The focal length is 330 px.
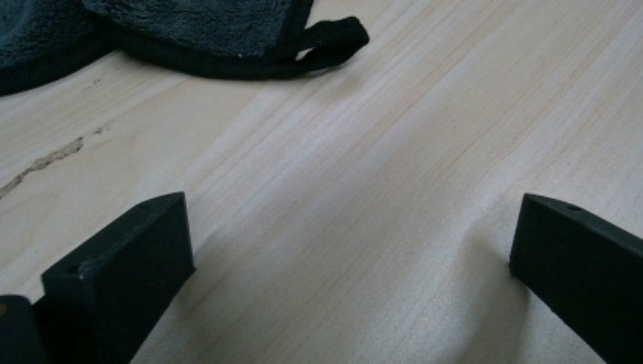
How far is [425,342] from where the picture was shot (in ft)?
0.294

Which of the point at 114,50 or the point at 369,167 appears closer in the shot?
the point at 369,167

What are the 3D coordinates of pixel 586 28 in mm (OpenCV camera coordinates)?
(117, -68, 144)

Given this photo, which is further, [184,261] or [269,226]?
[269,226]

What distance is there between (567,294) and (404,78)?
93 millimetres

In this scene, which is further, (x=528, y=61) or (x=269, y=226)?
(x=528, y=61)

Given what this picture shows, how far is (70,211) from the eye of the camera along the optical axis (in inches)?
4.19

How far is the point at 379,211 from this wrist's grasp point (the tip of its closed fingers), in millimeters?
12

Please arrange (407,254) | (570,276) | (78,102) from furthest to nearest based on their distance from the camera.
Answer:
(78,102) → (407,254) → (570,276)

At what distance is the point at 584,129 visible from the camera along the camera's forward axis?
120 millimetres

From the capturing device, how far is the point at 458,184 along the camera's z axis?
11.1 centimetres

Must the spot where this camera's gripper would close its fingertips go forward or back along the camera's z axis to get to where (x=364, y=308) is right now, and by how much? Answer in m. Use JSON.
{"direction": "back", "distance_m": 0.020}

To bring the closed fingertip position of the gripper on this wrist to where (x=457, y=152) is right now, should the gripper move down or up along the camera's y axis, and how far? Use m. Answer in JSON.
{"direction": "up", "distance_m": 0.018}

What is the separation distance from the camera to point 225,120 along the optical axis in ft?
0.402

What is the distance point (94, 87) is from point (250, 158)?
0.073 m

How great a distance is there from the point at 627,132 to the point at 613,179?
0.023 m

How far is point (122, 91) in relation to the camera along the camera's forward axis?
0.129 metres

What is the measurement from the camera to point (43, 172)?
0.369 feet

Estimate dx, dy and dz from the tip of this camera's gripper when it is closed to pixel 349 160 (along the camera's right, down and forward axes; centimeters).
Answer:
(0.0, -1.5, 0.2)

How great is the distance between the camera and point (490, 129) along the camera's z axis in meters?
0.121

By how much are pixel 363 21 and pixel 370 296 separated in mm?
117

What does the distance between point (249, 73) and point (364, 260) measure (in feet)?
0.273

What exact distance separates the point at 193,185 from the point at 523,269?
3.96 inches

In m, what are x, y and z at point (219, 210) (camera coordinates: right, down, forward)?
(-0.033, 0.009, 0.107)

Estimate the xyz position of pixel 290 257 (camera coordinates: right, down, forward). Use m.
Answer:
(-0.009, 0.023, 0.100)

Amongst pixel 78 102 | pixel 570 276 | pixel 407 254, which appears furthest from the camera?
pixel 78 102

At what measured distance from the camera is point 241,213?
0.349 ft
